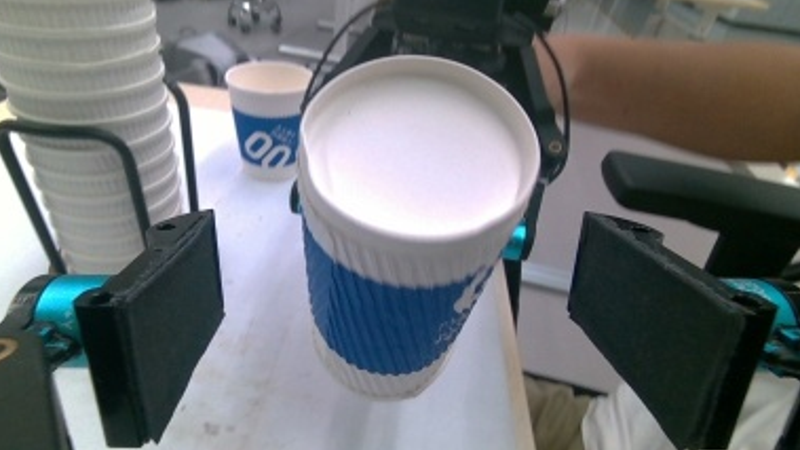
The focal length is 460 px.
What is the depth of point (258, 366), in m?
0.274
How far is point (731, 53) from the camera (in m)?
0.298
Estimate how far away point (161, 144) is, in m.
0.263
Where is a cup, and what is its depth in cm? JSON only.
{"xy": [267, 142], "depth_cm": 40.9}
